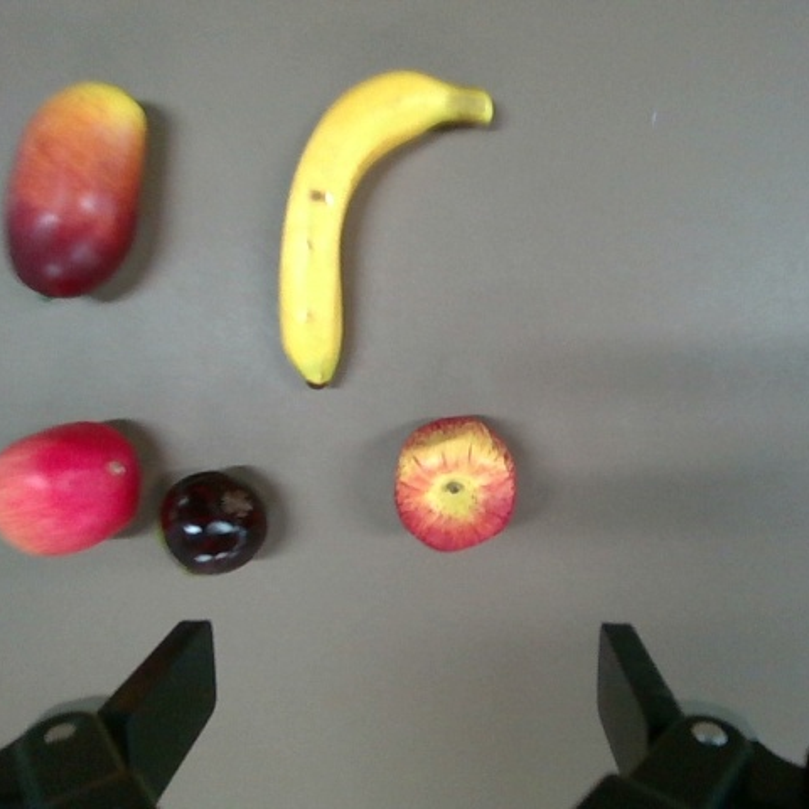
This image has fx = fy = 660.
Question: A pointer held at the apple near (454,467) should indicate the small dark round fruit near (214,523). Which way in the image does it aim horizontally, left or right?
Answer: Left.

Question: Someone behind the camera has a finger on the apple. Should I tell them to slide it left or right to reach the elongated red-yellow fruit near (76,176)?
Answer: Left.

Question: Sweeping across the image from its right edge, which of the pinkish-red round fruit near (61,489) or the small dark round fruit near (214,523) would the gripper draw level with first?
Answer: The small dark round fruit.

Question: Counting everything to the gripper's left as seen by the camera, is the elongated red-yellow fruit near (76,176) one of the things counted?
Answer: Yes.

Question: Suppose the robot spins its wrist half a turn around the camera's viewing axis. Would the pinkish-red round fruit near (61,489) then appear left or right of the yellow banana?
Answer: Right.

